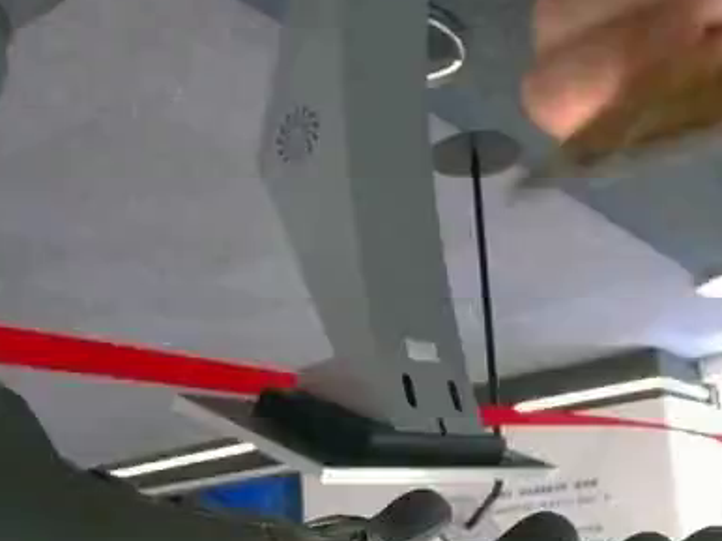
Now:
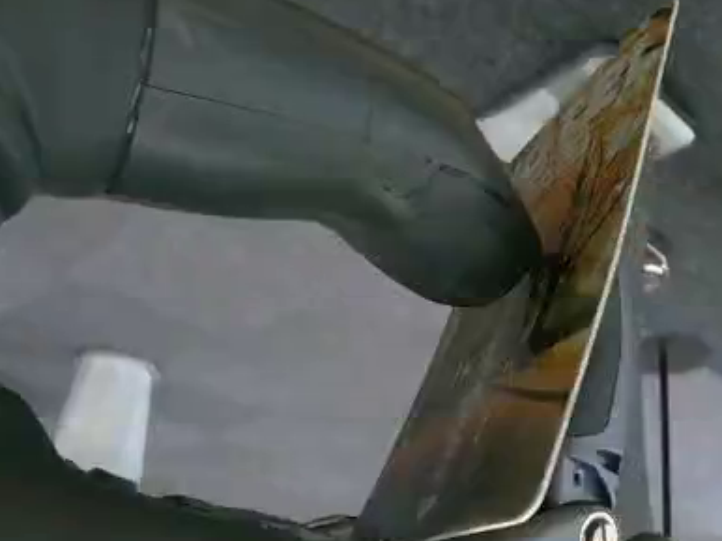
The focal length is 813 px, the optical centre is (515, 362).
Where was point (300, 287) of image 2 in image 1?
[72, 94]
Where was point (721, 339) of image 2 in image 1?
[528, 134]
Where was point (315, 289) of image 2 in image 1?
[90, 96]
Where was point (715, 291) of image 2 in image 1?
[515, 78]
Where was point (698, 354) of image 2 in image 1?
[509, 152]
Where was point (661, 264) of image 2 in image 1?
[458, 51]
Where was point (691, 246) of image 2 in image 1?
[485, 27]
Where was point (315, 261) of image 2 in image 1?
[83, 60]
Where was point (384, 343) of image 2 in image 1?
[181, 158]
